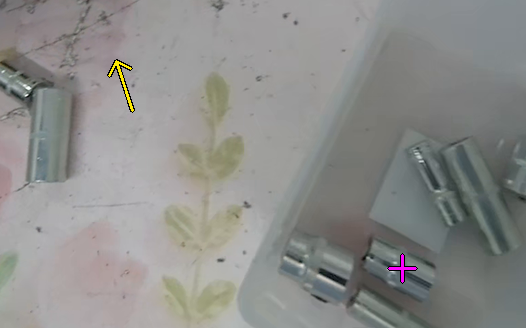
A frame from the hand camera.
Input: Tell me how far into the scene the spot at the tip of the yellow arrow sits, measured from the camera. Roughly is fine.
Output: 0.24 m
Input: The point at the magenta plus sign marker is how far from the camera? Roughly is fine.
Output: 0.22 m
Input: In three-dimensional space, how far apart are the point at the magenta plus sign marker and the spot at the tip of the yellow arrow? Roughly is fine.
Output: 0.17 m
